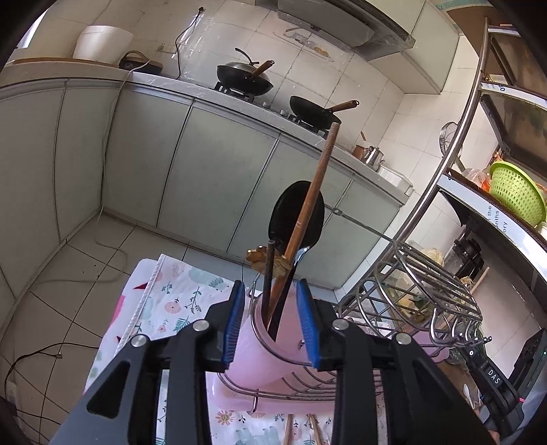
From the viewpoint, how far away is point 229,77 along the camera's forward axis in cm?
81.5

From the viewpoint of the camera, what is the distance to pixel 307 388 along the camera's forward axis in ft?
0.556

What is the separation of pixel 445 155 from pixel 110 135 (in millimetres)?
1305

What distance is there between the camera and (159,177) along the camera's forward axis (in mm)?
842

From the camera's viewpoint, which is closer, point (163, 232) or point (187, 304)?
point (187, 304)

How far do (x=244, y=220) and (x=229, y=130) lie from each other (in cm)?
42.6

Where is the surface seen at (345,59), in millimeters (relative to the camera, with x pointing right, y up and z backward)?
(507, 1206, -1021)

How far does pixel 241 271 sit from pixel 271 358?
104.3cm

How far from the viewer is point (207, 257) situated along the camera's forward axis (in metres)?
1.087

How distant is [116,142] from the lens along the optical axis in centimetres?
71.3

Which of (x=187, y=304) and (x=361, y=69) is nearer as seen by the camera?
(x=187, y=304)

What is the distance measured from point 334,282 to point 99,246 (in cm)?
135.8

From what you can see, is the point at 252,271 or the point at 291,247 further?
the point at 252,271

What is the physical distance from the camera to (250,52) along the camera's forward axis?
0.983 metres

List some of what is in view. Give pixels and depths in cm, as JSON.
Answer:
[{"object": "pink cup", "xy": [260, 356], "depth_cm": 12.4}]

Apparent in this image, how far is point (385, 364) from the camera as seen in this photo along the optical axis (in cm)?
6.2

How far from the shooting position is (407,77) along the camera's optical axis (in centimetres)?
89.8

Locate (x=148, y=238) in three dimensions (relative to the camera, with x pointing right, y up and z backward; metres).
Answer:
(-0.649, -0.029, -0.970)
